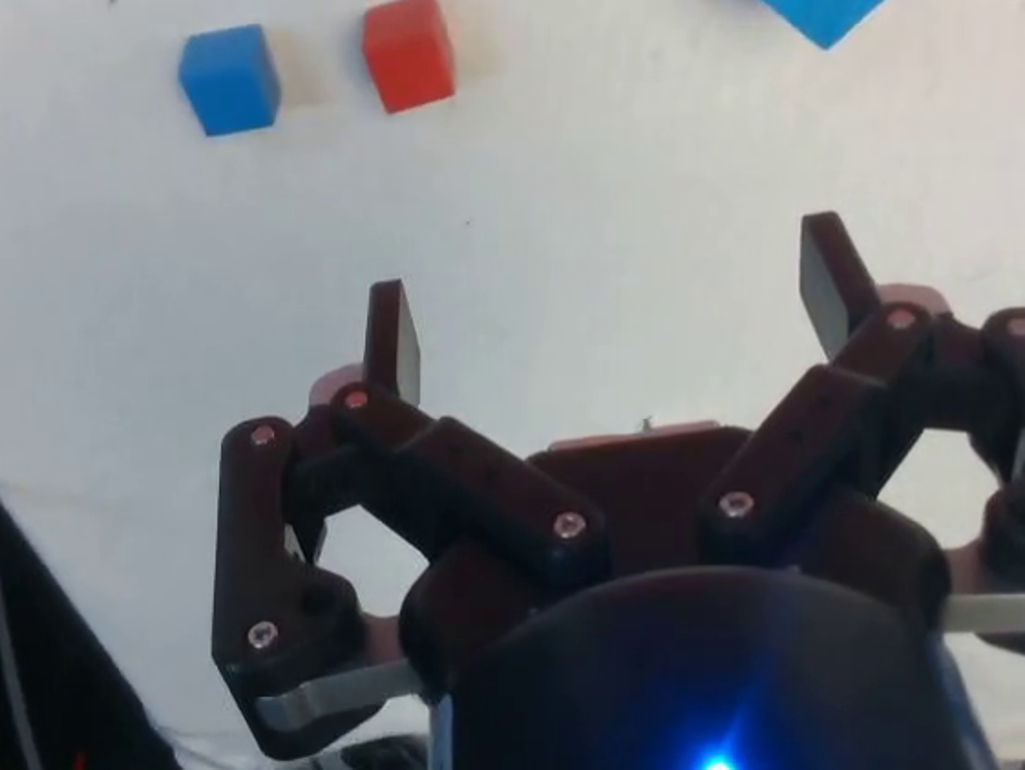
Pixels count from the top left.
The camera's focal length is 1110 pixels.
Width of the block located at (406,33) please. (Unit: millimeters) Digits only.
32
For this image, determine the depth of the large blue cube located at (824,0). (Unit: millimeters) Digits only.
376
Please tell me the depth of the block located at (406,33) as seen from the camera. (Unit: millimeters) Digits only.
413
